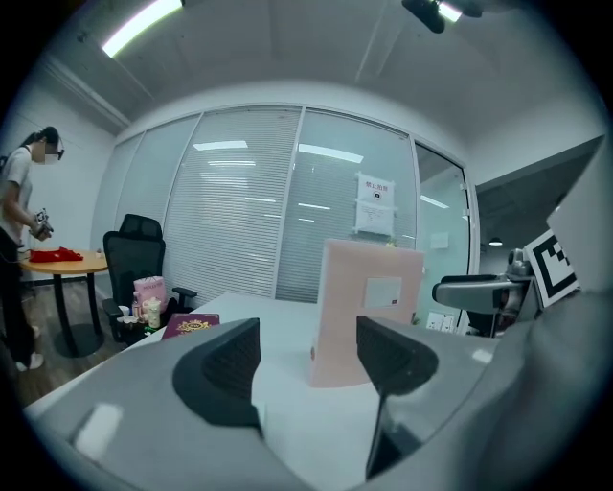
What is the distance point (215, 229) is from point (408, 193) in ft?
5.185

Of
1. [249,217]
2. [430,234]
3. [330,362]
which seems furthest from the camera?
[430,234]

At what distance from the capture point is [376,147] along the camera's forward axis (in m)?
1.037

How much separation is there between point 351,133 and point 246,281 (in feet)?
4.820

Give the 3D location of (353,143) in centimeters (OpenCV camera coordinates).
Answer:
(38.5, -87.5, 102.9)

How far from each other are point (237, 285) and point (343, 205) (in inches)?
37.87

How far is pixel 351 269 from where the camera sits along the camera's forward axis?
0.817 ft

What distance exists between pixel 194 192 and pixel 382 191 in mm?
1514

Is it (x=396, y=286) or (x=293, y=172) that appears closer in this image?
(x=396, y=286)

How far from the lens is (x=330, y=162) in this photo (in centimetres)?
101.5

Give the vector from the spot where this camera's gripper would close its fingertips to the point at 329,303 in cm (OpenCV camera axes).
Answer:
(3.1, 4.6, 13.5)

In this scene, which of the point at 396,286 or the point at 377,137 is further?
the point at 377,137

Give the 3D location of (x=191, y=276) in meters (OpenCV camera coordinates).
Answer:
(-0.921, 0.230, 0.944)

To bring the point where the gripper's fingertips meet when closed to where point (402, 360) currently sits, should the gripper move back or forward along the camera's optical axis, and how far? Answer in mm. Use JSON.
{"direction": "back", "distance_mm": 66}

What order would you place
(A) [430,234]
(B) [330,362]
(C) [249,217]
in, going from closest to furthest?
(B) [330,362]
(C) [249,217]
(A) [430,234]

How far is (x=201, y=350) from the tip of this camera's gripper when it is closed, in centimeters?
8.6

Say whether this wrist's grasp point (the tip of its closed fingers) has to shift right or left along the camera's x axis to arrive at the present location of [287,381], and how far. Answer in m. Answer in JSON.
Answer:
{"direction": "left", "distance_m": 0.053}

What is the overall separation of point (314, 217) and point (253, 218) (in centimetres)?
43.6

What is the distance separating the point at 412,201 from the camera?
1036mm

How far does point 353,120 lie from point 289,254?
133.8 centimetres

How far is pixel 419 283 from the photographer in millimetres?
278

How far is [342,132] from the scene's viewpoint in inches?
40.49

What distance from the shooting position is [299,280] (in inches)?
39.08

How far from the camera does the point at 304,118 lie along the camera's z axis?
1.016 m

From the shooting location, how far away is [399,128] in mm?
1032

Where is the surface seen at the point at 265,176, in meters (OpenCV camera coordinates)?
(-0.315, -0.526, 0.990)

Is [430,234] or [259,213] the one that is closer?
[259,213]
